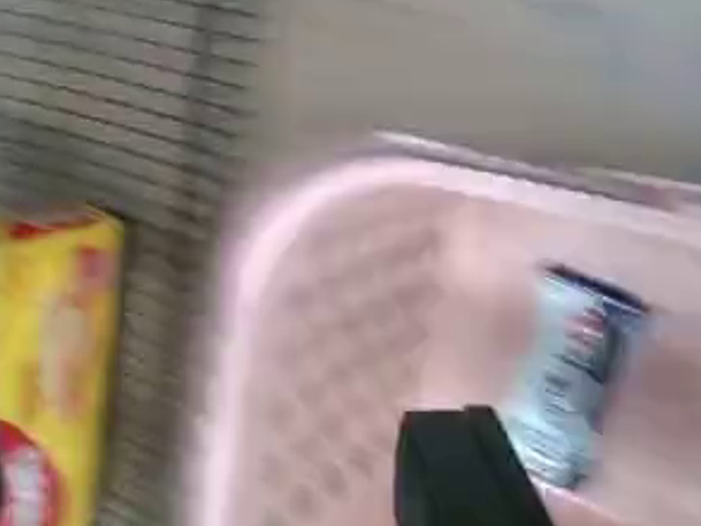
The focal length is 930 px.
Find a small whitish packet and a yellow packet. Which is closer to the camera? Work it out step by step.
Small whitish packet: at (575, 369), depth ≈ 39.3 cm
Yellow packet: at (32, 369), depth ≈ 48.6 cm
Comparison: 39.3 < 48.6
Closer to the camera: small whitish packet
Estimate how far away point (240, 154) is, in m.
0.489
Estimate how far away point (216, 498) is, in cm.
30.4
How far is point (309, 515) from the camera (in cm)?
35.5
